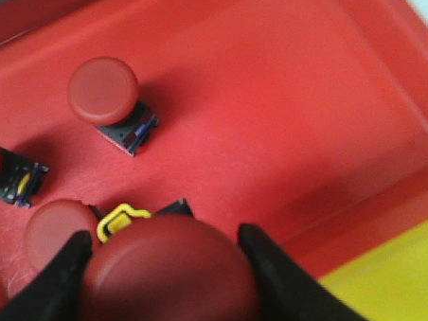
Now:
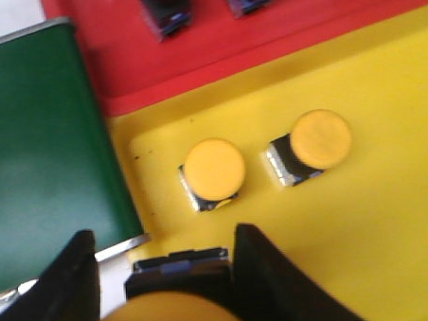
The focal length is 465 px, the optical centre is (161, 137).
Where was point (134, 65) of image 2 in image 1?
hidden
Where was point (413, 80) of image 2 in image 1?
out of view
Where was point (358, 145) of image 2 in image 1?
out of view
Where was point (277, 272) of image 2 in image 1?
on the gripper
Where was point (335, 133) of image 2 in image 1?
out of view
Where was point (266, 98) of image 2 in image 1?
out of view
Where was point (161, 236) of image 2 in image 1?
out of view
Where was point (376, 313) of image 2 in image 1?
out of view
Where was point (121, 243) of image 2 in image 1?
out of view
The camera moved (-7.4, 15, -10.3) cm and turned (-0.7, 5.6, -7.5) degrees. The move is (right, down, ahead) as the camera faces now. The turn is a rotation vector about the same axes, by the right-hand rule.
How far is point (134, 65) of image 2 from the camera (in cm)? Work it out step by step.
Same point in image 1: hidden, so can't triangulate
Depth ≈ 37.7 cm
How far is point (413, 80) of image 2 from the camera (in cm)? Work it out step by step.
Same point in image 1: out of view, so can't triangulate
Depth ≈ 37.8 cm
